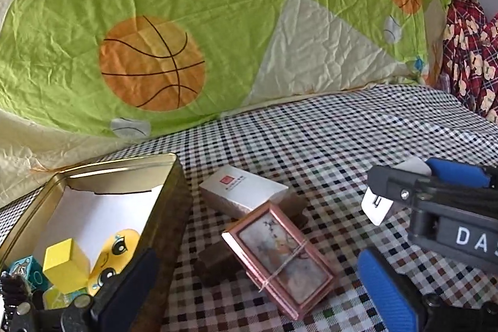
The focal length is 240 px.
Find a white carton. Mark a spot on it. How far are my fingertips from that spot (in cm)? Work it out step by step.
Where the fingertips would meet: pixel (257, 242), depth: about 13.1 cm
White carton: pixel (243, 192), depth: about 20.7 cm
Forward = object depth - fingertip depth = 20.7 - 13.1 = 7.6 cm
Right of the fingertips: about -1.2 cm
Down from the fingertips: about -2.4 cm
Straight-line distance = sqrt(forward^2 + right^2 + down^2) = sqrt(7.6^2 + (-1.2)^2 + (-2.4)^2) = 8.1 cm
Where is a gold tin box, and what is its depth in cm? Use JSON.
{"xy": [170, 210], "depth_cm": 18.6}
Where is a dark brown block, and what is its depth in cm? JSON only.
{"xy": [214, 264], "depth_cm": 15.4}
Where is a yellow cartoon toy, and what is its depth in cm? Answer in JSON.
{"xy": [114, 258], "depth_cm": 14.4}
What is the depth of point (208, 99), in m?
0.36
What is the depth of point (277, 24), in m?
0.33
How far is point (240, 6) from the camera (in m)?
0.30
